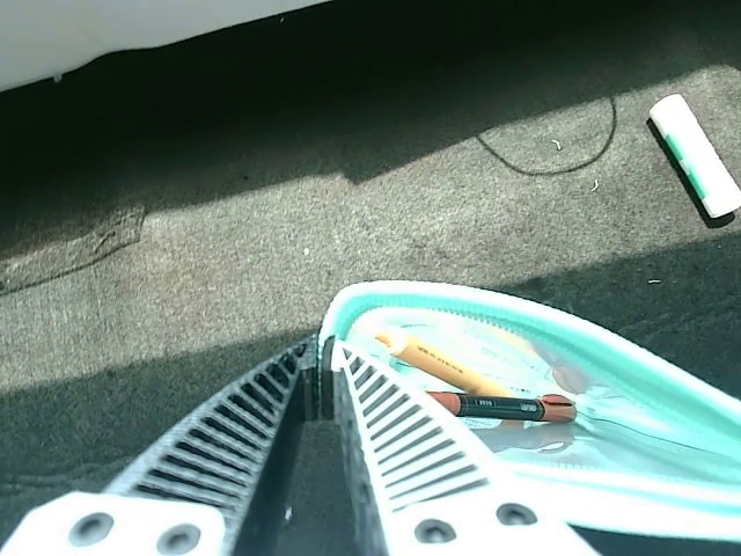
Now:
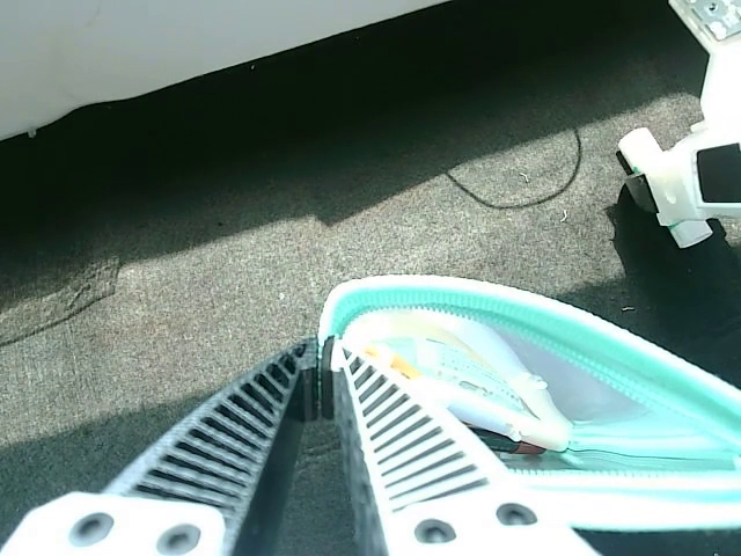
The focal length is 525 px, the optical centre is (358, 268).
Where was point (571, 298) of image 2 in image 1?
[597, 268]
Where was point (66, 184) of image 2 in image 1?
[93, 129]
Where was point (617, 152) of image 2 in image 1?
[648, 120]
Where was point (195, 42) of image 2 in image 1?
out of view
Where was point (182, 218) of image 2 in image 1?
[209, 169]
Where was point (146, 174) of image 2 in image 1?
[174, 122]
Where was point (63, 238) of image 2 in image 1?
[89, 183]
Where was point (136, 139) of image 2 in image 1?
[164, 85]
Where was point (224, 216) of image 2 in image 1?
[250, 168]
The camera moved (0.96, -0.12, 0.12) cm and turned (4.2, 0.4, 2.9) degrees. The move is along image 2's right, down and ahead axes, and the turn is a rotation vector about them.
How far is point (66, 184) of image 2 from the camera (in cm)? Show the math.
Match in image 1: (93, 129)
Lens distortion: small
Corrected for the turn = (93, 129) rotated by (-4.2, -0.4, -2.9) degrees = (87, 182)
Disparity in x = 87 − 66 = 21 px
Pixels from centre = 87 − 358 = -271 px
Depth = (focal length × move right − pixels from centre × move ahead) / disparity = (525 × 0.96 − (-271) × 0.12) / 21 = (504 − (-32.52)) / 21 = 536.52 / 21 = 25.5 cm
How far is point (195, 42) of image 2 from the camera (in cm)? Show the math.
Match in image 1: out of view, so can't triangulate
Depth by eye ≈ 23.2 cm
